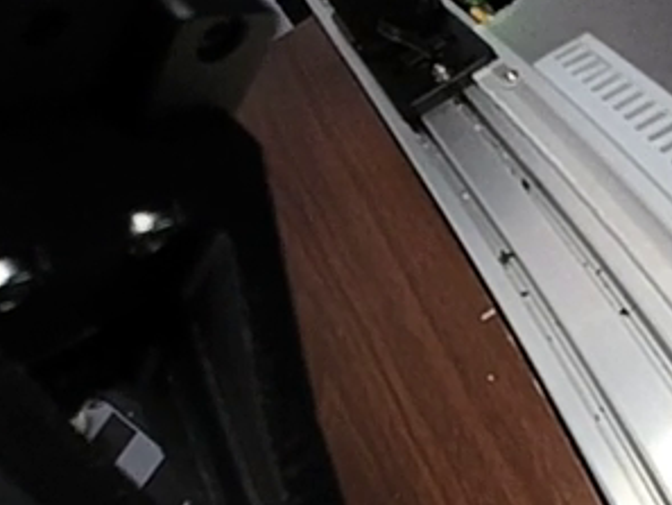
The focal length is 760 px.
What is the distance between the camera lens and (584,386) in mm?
273

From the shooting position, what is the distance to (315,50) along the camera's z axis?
600 millimetres

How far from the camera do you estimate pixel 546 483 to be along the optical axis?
0.838ft

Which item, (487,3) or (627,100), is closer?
(627,100)

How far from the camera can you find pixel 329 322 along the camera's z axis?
14.82 inches

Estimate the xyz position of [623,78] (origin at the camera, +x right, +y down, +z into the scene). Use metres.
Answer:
(0.149, -0.094, 0.376)

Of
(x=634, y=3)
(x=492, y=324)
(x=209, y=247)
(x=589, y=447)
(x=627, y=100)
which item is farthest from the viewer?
(x=634, y=3)

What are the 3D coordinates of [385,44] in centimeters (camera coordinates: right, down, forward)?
(3.3, -13.9, 49.6)

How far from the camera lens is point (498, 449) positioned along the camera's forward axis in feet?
0.90

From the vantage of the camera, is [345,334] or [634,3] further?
[634,3]

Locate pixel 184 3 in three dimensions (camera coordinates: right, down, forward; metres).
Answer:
(-0.019, -0.031, 0.091)

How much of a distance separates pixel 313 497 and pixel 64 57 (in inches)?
2.47

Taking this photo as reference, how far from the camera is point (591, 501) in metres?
0.24

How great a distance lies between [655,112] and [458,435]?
0.19 metres

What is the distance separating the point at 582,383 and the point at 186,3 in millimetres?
229

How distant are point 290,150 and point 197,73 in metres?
0.42

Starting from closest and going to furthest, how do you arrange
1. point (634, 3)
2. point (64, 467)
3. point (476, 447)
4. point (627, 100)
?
point (64, 467)
point (476, 447)
point (627, 100)
point (634, 3)

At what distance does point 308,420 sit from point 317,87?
1.570ft

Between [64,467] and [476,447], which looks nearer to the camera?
[64,467]

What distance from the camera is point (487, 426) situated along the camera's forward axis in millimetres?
285

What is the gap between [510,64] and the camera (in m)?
0.43

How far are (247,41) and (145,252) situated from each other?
0.103 ft

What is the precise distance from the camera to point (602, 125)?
1.180 feet
